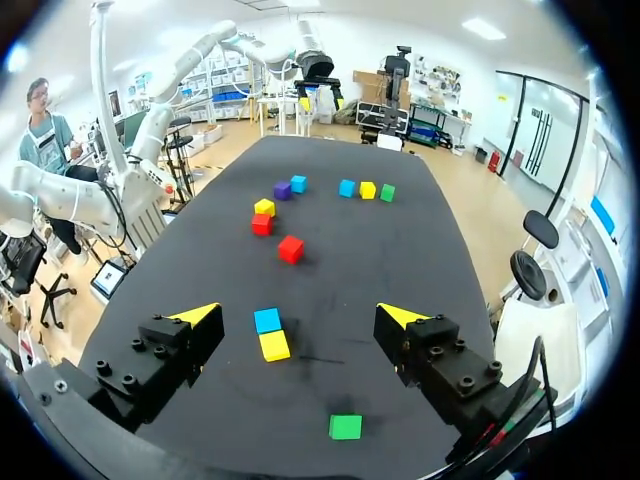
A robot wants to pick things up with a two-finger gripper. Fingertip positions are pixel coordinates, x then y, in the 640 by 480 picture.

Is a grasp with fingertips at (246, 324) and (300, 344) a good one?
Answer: Yes

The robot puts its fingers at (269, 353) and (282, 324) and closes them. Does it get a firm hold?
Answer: No

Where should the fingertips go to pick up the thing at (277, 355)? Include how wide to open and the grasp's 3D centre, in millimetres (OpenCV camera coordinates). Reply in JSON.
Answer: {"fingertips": [[253, 341], [292, 333]], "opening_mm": 52, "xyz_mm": [-44, 136, 247]}

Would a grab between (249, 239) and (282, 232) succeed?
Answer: No

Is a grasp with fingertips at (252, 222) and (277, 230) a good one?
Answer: Yes

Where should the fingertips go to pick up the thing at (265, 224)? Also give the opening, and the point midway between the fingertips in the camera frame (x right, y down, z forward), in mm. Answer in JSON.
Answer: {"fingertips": [[250, 226], [276, 229]], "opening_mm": 54, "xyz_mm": [-83, -9, 400]}

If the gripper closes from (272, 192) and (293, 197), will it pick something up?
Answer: Yes

